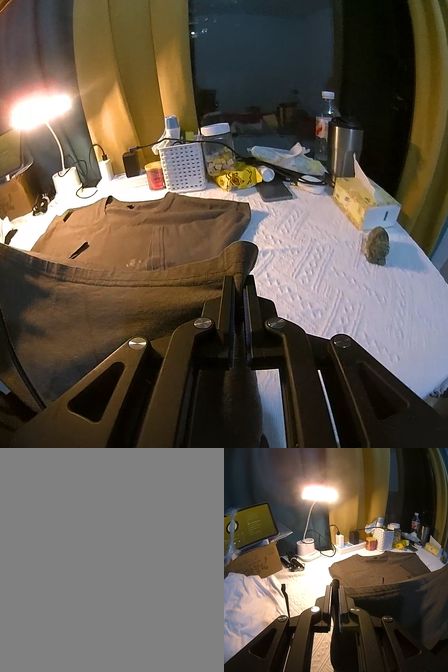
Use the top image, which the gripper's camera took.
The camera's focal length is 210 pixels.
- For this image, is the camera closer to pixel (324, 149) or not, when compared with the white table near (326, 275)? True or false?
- False.
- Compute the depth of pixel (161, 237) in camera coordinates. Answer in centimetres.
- 34.7cm.
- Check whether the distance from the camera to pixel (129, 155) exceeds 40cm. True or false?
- True.
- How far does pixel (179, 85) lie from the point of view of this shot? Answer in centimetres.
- 40.2cm.
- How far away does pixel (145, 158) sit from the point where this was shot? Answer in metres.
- 0.556m.
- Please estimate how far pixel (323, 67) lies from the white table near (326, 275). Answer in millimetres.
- 866mm.
